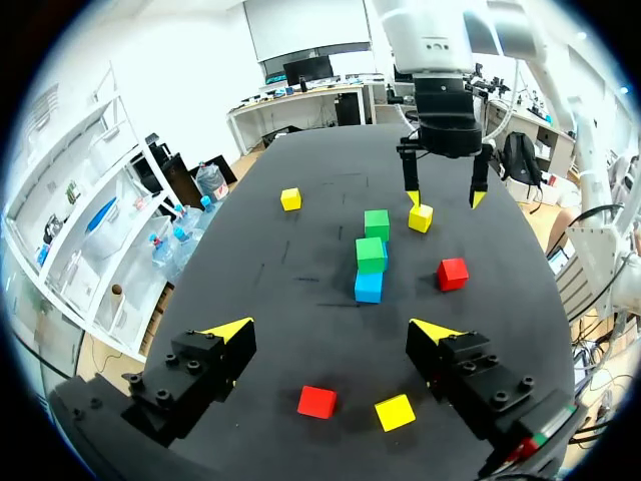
(1) For this photo, is the point at (181, 92) or the point at (436, 161) closer to the camera?
A. the point at (436, 161)
B. the point at (181, 92)
Solution: A.
(2) what depth is the point at (199, 280) at
A. 67.8 centimeters
B. 32.0 centimeters
C. 303.1 centimeters
D. 143.3 centimeters
Solution: B.
(3) The point at (247, 340) is how far from the camera?
A. 3.6 centimeters
B. 9.7 centimeters
C. 2.2 centimeters
D. 5.9 centimeters
Solution: B.
